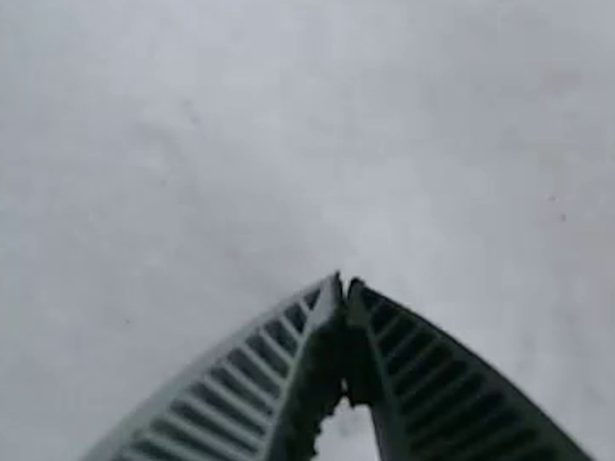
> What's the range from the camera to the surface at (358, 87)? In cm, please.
Around 12 cm.
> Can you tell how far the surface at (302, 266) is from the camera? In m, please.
Its depth is about 0.13 m.
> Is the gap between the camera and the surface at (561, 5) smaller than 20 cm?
Yes.
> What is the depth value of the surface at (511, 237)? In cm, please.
The camera is 12 cm from the surface at (511, 237).
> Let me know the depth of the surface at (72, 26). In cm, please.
The surface at (72, 26) sits about 13 cm away.
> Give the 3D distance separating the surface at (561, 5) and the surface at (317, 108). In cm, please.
They're about 4 cm apart.
